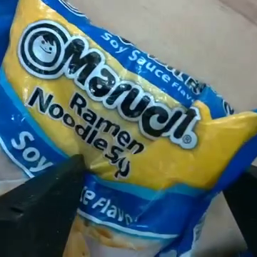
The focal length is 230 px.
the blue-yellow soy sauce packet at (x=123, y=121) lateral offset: left 1.5 cm
